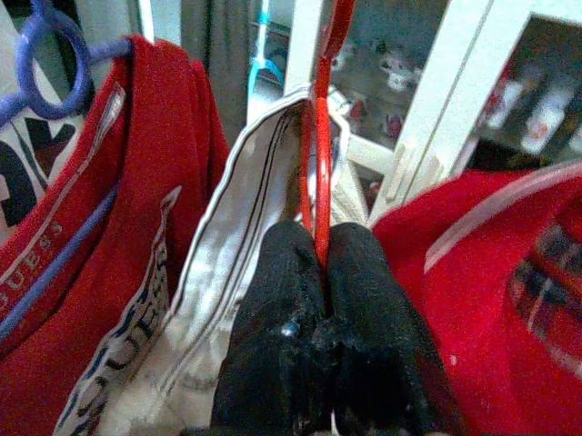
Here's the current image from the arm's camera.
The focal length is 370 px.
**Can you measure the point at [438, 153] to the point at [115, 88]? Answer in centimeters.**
roughly 68.5 centimeters

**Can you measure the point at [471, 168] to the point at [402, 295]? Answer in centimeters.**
roughly 83.0 centimeters

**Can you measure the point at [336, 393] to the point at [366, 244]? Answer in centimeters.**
roughly 3.1 centimeters

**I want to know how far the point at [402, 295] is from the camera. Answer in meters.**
It's roughly 0.067 meters from the lens.

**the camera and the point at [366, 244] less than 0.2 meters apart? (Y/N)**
Y

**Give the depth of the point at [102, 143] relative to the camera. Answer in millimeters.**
It's 204 millimeters away.

